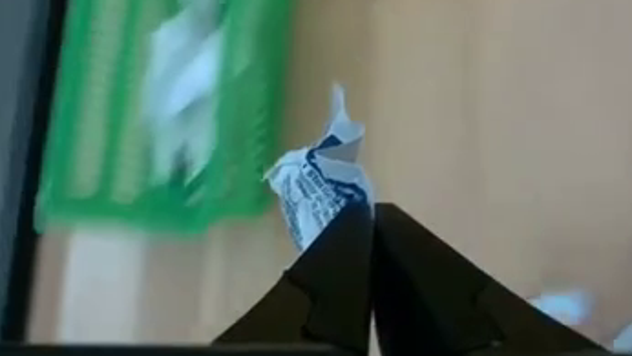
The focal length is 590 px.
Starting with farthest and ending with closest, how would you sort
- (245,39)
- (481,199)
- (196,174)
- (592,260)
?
(196,174)
(245,39)
(481,199)
(592,260)

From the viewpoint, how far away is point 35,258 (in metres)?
0.385

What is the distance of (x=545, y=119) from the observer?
0.220m

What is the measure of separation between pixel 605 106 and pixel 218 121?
14.7 cm

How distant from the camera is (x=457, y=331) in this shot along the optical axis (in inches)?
2.54

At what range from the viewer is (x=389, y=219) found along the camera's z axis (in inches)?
3.90

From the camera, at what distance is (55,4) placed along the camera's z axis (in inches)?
16.00

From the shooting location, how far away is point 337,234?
0.093 metres

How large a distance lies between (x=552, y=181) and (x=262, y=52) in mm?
137

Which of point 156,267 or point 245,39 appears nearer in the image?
point 245,39

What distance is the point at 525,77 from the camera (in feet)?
0.741

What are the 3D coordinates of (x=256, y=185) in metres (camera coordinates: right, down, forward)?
(-0.027, 0.003, 0.267)

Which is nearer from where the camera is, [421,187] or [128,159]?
[421,187]

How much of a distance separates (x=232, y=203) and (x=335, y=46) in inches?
3.52

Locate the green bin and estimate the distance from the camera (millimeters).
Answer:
(167,72), 314 millimeters

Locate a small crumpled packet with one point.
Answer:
(318, 183)

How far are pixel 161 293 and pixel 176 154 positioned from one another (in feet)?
0.242

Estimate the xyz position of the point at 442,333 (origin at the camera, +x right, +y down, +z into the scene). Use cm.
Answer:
(1.4, 1.7, 6.5)

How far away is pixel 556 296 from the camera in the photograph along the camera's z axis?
208 mm
